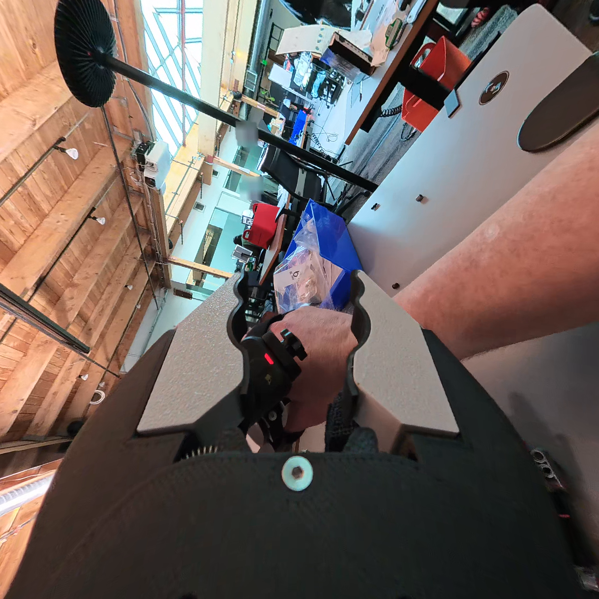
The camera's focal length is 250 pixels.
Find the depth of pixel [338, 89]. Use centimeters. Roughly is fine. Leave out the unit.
494

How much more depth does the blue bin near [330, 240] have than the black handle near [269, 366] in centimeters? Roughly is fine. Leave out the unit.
36

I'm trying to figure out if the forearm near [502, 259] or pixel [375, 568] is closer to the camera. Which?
pixel [375, 568]

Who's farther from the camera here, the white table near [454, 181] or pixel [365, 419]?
white table near [454, 181]

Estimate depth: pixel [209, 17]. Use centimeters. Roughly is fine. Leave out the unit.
476

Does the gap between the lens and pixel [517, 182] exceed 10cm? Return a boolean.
true

